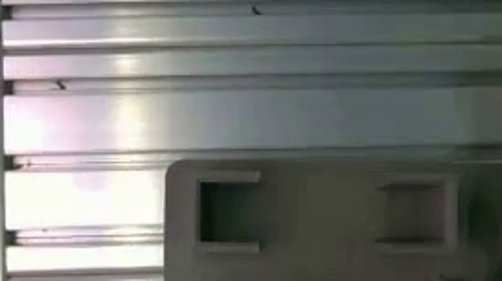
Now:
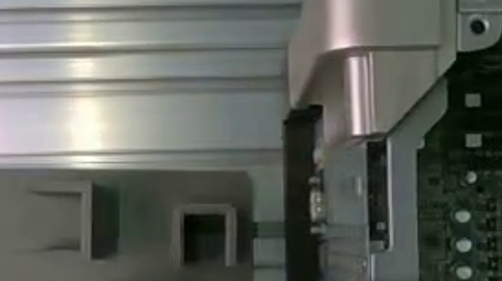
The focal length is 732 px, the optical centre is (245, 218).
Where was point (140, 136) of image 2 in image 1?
[463, 128]
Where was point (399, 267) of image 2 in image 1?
out of view
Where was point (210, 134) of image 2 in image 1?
out of view
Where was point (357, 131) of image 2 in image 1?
out of view
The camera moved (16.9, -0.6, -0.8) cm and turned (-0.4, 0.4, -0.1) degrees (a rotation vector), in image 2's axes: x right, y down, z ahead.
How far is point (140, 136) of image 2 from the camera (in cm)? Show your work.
Same point in image 1: (463, 128)
Lens distortion: small
With the camera's turn undone = (463, 128) rotated by (0.4, -0.4, 0.1) degrees = (458, 123)
Parallax in x = 458 - 140 = 318 px
Pixels from centre = 458 - 245 = 213 px
Depth = (focal length × move right - pixels from centre × move ahead) / parallax = (732 × 16.9 - 213 × (-0.8)) / 318 = (12370.8 - (-170.4)) / 318 = 12541.2 / 318 = 39.4 cm
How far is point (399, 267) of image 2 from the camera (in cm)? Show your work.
Same point in image 1: out of view, so can't triangulate
Depth ≈ 24.1 cm
